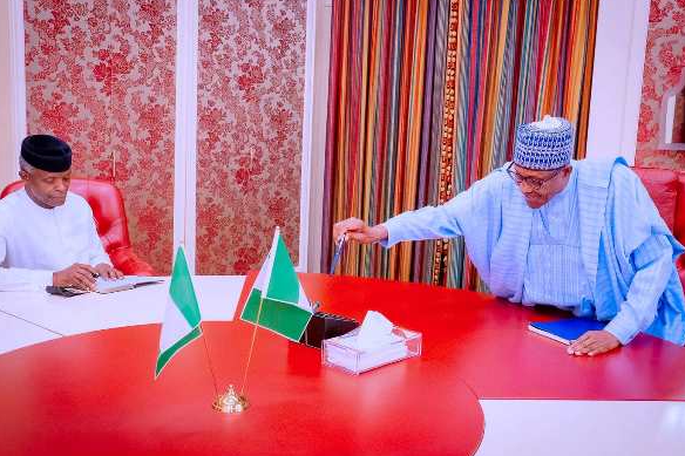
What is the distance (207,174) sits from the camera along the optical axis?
465cm

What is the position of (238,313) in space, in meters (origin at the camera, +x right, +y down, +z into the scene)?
(-0.31, 0.26, 2.00)

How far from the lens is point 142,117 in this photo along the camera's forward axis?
430 cm

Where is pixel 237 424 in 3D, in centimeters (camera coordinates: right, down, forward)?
(-20, 37, 125)

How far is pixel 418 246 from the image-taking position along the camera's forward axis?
4.41 m

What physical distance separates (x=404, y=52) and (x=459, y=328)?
2815mm

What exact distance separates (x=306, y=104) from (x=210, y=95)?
806 millimetres

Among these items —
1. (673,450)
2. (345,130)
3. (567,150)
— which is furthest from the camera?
(345,130)

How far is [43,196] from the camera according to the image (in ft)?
8.69

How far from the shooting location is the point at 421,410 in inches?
53.2

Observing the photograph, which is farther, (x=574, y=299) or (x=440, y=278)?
(x=440, y=278)

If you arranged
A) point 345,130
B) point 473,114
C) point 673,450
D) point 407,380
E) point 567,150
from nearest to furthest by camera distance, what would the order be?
point 673,450 → point 407,380 → point 567,150 → point 473,114 → point 345,130

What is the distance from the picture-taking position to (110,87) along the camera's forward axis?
4144 millimetres

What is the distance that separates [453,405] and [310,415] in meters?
0.30

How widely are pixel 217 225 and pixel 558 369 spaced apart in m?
3.47

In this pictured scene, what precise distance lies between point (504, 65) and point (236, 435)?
3.05 metres

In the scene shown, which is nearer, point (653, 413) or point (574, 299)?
point (653, 413)

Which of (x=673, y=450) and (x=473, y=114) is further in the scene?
(x=473, y=114)

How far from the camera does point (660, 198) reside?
2654 millimetres

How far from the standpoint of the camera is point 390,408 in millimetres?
1354

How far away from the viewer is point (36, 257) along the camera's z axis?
8.92 feet

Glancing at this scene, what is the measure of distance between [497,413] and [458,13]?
311 cm

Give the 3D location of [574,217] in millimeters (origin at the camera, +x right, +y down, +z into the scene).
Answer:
(729, -33, 2103)
